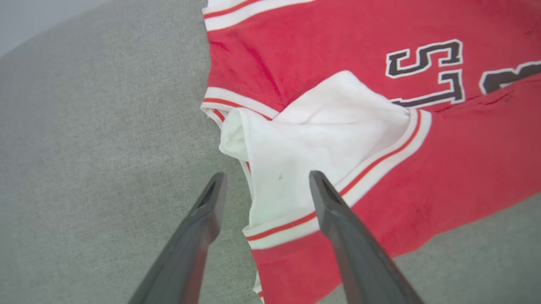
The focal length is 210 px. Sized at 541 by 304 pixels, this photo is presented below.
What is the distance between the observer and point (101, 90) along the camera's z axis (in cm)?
22.2

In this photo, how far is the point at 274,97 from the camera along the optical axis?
19.1cm

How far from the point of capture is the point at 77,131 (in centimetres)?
21.2

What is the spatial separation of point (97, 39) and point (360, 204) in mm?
340

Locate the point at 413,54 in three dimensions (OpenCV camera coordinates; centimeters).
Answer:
(13.7, -8.5, 19.7)

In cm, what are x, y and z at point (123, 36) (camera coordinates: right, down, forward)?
(-17.3, -12.6, 24.0)

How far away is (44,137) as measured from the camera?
0.712 ft

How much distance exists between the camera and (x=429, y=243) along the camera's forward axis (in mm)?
164

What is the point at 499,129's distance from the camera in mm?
169

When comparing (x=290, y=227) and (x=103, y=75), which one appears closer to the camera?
(x=290, y=227)

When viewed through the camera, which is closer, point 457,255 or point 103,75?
point 457,255

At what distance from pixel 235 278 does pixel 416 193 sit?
0.159 metres

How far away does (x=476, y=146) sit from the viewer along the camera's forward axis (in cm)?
16.7

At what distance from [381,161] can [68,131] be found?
1.011 feet

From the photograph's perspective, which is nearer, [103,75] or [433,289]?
[433,289]

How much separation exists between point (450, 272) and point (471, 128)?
12.0 centimetres

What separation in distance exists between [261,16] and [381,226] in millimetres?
213

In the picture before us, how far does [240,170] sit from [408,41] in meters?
0.204

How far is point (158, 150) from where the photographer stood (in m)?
0.196

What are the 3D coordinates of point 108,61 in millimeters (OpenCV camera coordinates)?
(-185, -94, 233)

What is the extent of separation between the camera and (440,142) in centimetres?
16.8
